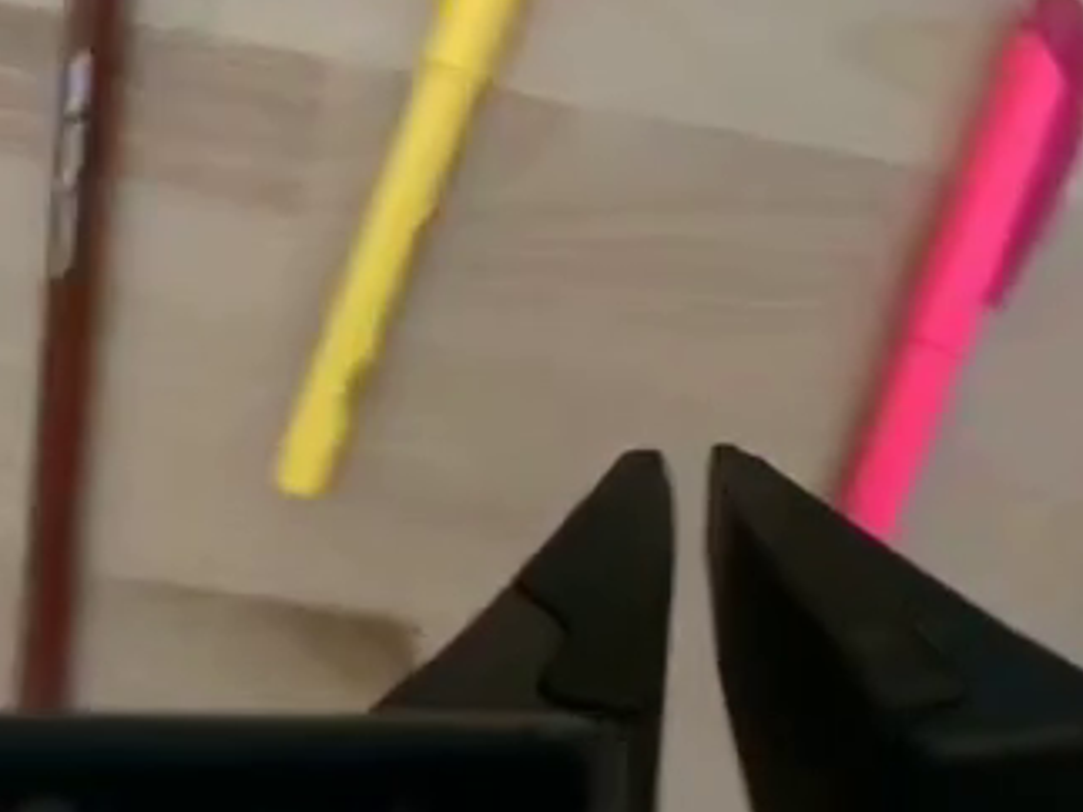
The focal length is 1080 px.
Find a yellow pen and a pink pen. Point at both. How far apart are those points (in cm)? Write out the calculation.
Yellow pen: at (440, 95), depth: about 17.5 cm
Pink pen: at (970, 270), depth: about 18.6 cm
Offset in the image plane: about 9.5 cm
Depth offset = 18.6 - 17.5 = 1.1 cm
Straight-line distance = sqrt(offset in the image plane^2 + depth offset^2) = sqrt(9.5^2 + 1.1^2) = 9.6 cm
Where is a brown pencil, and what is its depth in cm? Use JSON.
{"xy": [65, 270], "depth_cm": 17.9}
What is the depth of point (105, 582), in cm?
18.5
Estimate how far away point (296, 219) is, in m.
0.18
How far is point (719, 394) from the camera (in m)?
0.19
